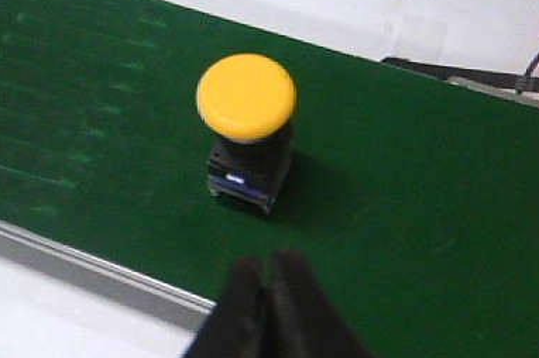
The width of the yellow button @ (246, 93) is 3.6 cm.
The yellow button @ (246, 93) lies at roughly 26.4 cm from the camera.
